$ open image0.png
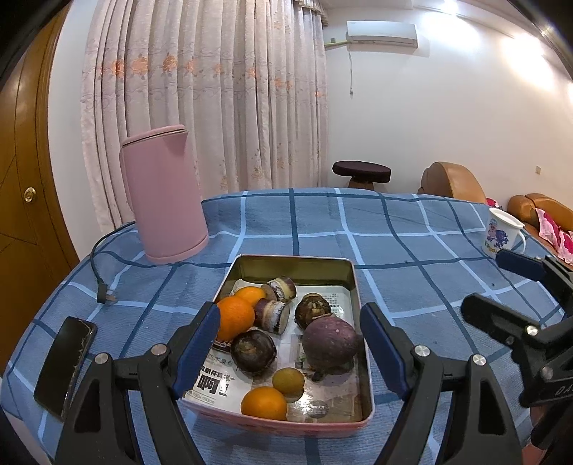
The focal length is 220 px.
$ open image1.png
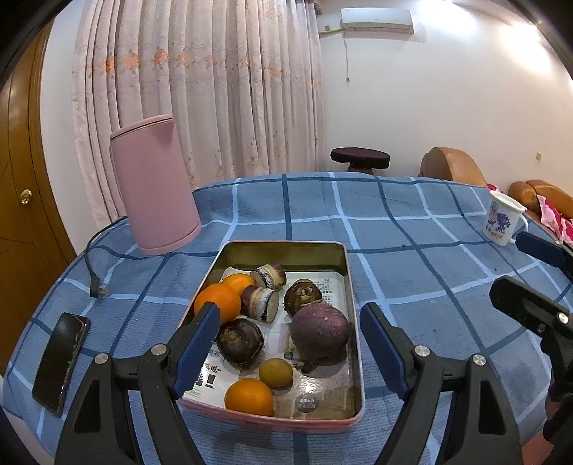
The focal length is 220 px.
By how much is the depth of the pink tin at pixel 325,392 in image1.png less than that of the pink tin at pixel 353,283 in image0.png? 9.7 cm.
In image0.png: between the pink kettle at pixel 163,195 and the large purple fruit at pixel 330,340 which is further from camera The pink kettle.
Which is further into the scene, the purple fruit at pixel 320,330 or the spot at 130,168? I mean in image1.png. The spot at 130,168.
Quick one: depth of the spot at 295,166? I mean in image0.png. Roughly 202.4 cm.
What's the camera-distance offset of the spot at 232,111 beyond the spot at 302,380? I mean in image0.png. Roughly 97.0 cm.
